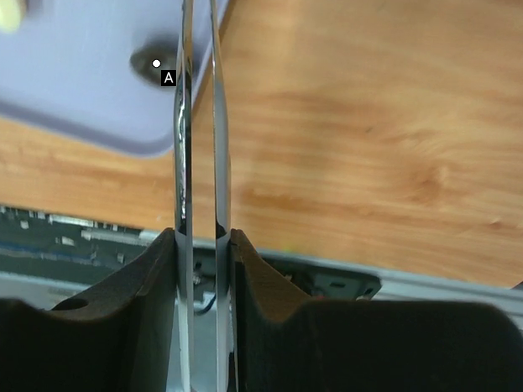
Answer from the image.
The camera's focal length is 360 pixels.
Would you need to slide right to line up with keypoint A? No
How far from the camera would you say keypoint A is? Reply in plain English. 20.7 cm from the camera.
